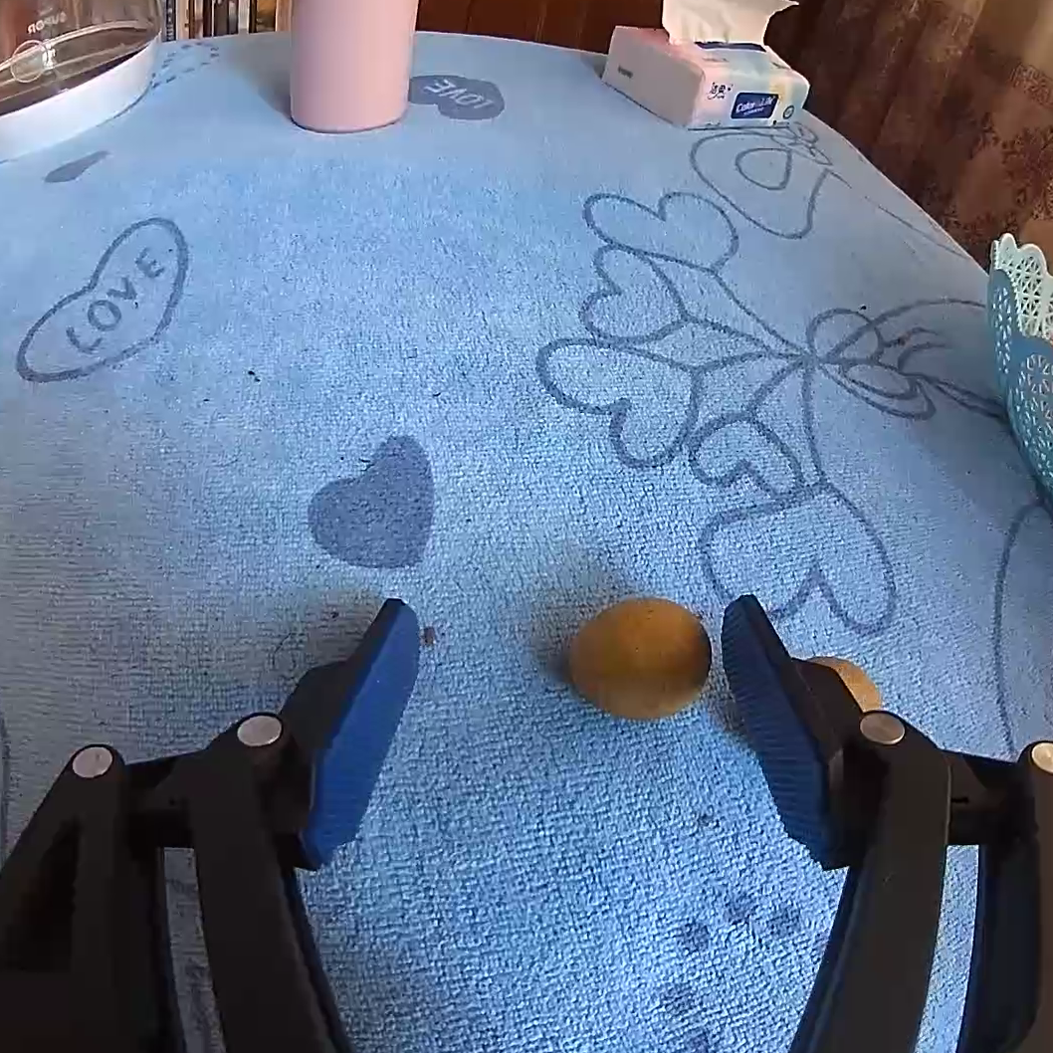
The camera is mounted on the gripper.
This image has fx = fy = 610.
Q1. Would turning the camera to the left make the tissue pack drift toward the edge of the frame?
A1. yes

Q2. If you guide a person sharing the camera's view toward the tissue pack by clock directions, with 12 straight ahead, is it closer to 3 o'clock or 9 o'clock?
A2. 3 o'clock

